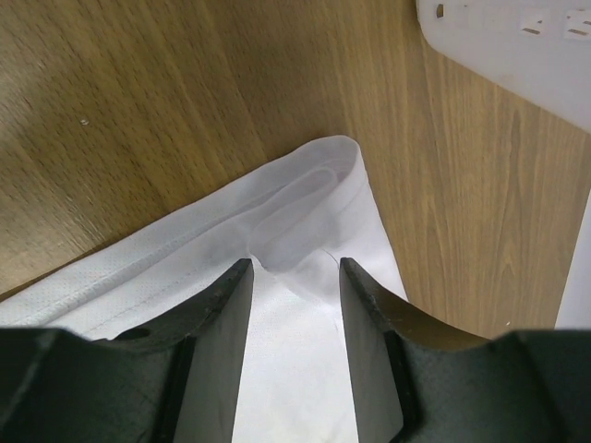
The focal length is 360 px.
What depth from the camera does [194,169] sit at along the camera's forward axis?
0.131 meters

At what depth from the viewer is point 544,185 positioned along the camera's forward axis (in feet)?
0.886

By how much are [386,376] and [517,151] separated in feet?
0.712

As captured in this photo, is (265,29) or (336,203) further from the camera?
(336,203)

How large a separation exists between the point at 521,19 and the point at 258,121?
3.45 inches

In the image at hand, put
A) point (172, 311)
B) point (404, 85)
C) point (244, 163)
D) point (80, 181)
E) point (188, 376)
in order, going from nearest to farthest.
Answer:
point (188, 376), point (172, 311), point (80, 181), point (244, 163), point (404, 85)

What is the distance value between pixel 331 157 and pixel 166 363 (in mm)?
115

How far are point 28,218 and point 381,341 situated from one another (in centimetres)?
11.0

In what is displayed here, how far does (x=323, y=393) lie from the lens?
0.761ft

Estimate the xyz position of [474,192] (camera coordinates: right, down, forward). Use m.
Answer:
(0.112, -0.017, 0.227)

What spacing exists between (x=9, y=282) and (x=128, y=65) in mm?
80

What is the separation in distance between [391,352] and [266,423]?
17.8 centimetres

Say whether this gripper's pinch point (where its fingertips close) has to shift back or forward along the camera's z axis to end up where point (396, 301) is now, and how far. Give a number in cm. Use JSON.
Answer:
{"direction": "back", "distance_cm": 5.2}

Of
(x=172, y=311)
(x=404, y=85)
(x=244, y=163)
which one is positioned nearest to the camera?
(x=172, y=311)

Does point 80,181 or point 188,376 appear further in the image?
point 80,181

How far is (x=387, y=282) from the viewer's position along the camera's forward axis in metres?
0.212

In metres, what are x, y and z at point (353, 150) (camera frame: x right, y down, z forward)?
(0.024, -0.030, 0.157)

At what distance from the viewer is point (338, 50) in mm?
140

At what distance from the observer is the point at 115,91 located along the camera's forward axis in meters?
0.109

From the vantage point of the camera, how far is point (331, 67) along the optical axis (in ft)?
0.464

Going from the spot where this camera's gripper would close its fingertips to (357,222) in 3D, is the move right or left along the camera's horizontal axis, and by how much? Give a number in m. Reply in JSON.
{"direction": "right", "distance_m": 0.030}

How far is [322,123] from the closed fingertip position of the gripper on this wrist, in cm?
5.9

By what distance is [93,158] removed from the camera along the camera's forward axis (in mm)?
113

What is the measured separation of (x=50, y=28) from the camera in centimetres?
9.6

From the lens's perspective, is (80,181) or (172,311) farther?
(80,181)

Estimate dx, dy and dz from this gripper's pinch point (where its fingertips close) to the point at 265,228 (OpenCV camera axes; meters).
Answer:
(-0.012, -0.014, 0.002)

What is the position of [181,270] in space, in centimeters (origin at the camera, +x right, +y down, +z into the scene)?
(-4.6, 2.1, 14.4)
